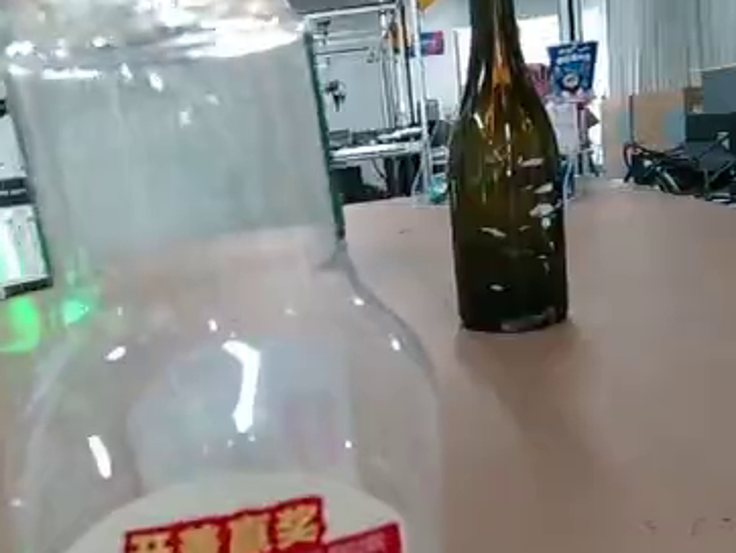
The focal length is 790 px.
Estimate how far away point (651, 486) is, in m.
0.34
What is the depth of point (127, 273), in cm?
9.9
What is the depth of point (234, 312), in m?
0.10
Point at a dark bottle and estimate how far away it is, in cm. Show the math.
Position in the image: (505, 188)
Edges: (455, 126), (548, 121)
Span in pixels = √((548 − 455)² + (126 − 121)²) = 93 px
Actual span ≈ 6.7 cm
Distance = focal length × actual span ÷ span in pixels = 790 × 6.7 ÷ 93 = 56.9 cm
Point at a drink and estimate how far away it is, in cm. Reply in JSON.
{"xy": [226, 470], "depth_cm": 9.0}
